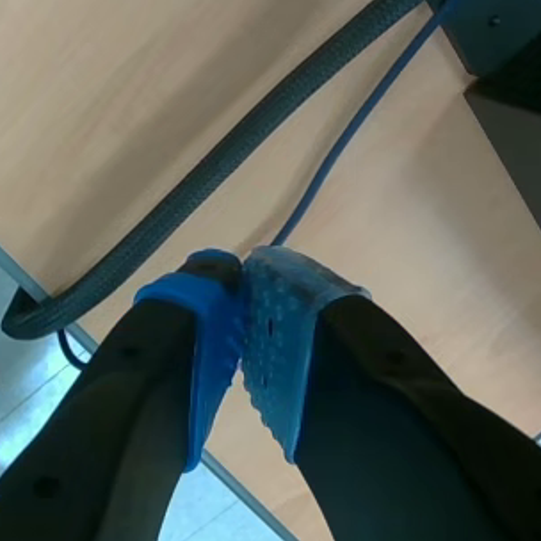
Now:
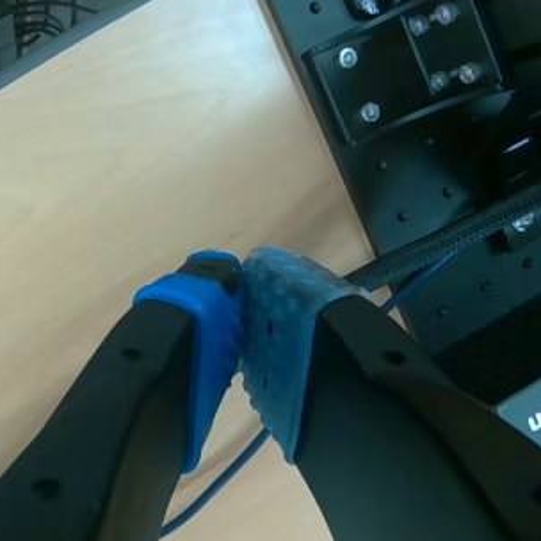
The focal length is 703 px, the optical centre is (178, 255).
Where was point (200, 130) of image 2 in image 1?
out of view
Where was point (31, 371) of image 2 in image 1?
[53, 177]
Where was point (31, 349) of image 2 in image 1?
[47, 155]
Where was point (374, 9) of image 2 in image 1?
out of view
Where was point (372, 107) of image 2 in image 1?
out of view
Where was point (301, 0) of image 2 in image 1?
out of view
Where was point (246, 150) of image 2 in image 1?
out of view
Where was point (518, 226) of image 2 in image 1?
out of view
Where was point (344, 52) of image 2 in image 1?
out of view
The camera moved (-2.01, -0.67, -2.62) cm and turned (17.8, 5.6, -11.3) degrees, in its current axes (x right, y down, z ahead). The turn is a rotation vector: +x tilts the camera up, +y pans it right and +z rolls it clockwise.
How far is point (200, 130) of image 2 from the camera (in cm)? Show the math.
In image 1: out of view, so can't triangulate
Estimated depth: about 36.2 cm
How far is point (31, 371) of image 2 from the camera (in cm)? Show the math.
In image 1: (53, 177)
Lens distortion: small
Corrected for the turn = (53, 177) rotated by (-17.8, -5.6, 11.3) degrees = (-24, 366)
Parallax in x = -24 - 31 = -55 px
Pixels from centre = -24 - 178 = -202 px
Depth = (focal length * move right - pixels from centre * move ahead) / parallax = (703 * (-2.01) - (-202) * (-2.62)) / (-55) = (-1413.03 - 529.24) / (-55) = -1942.27 / (-55) = 35.3 cm
